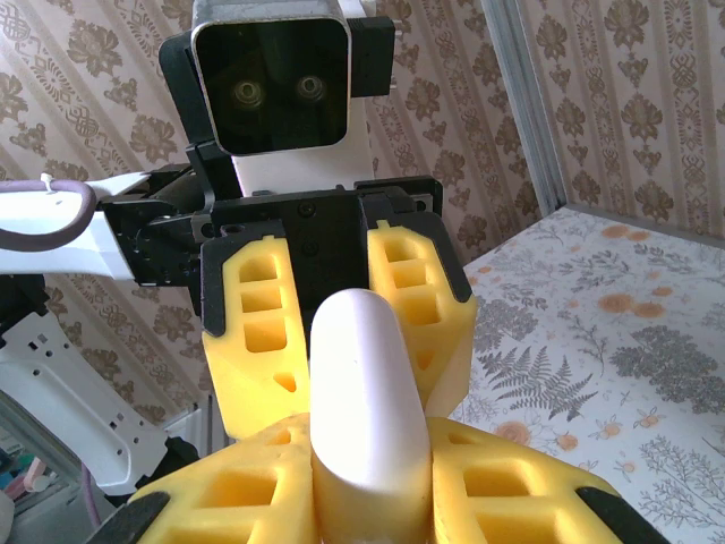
The point at (119, 198) has a depth from the camera of 28 cm.
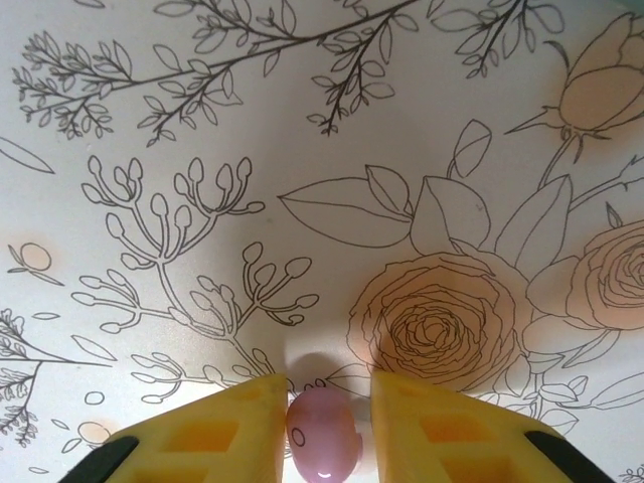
The point at (292, 163) has a depth from the camera of 7 cm.
